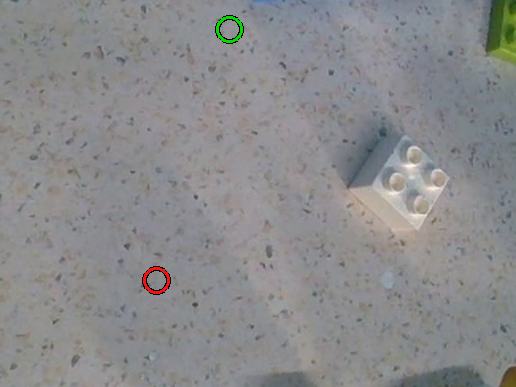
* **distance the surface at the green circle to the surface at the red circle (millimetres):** 117
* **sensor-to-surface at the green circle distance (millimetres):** 280
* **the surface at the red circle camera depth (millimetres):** 255
